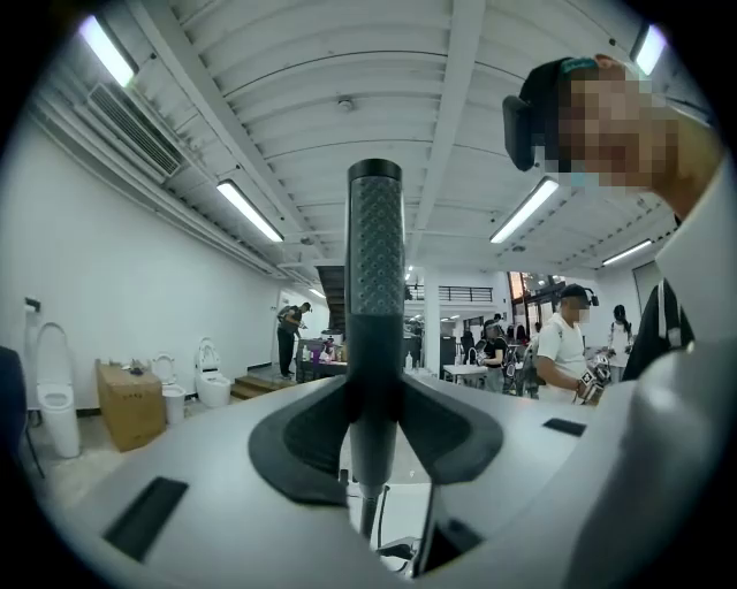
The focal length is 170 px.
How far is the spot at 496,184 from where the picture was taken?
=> Close to 54.6 inches.
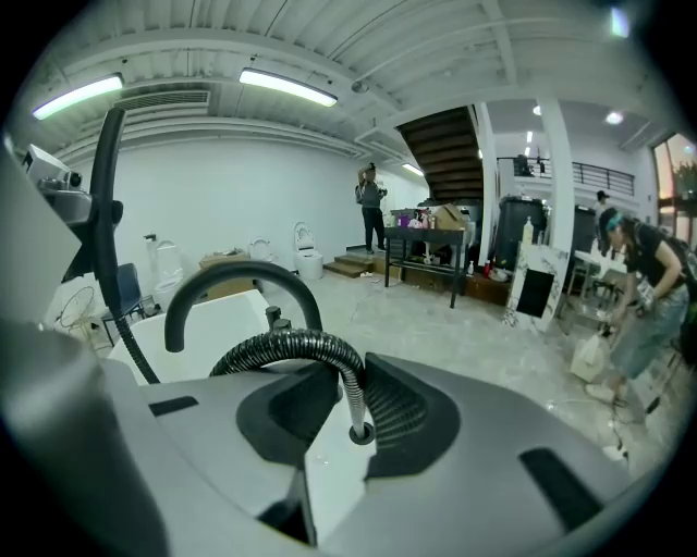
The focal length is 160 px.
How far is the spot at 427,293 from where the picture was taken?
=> Close to 80.5 inches.
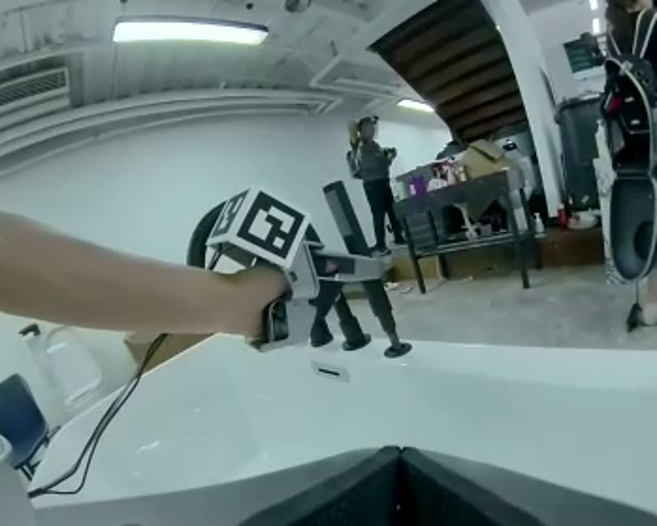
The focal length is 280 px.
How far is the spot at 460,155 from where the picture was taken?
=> Close to 116.2 inches.
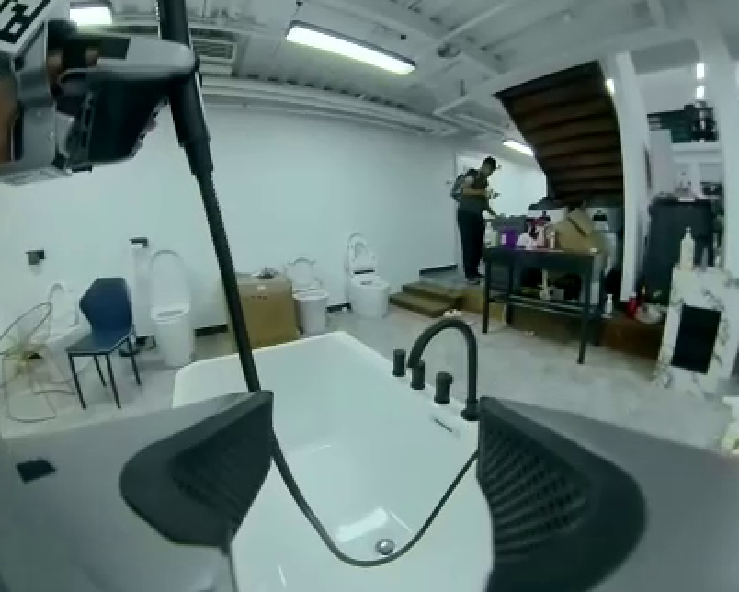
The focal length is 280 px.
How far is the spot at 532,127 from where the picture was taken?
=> Close to 110.8 inches.
